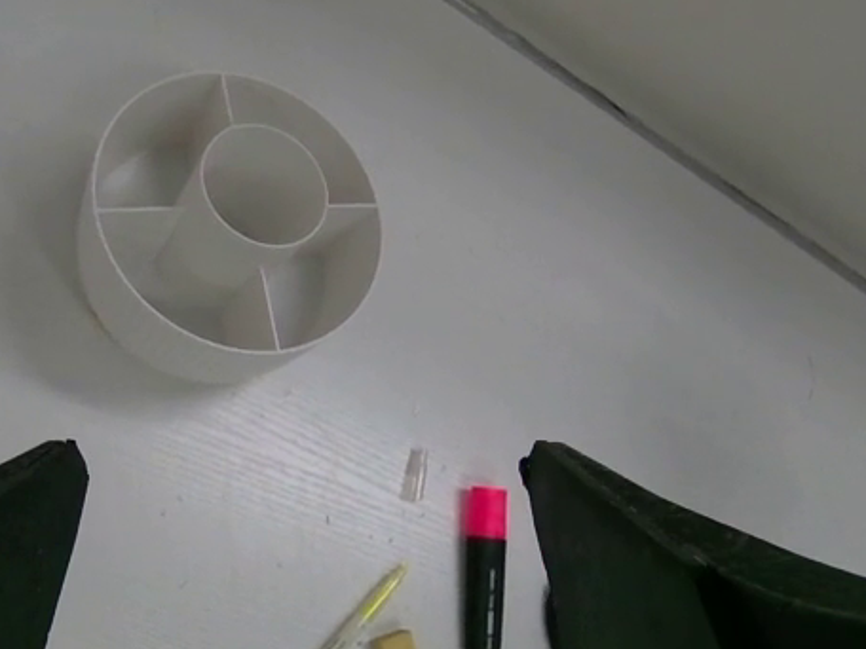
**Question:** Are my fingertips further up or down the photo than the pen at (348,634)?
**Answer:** up

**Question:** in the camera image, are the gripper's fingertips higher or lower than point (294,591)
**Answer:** higher

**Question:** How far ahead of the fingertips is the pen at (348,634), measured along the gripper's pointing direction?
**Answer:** about 0.071m

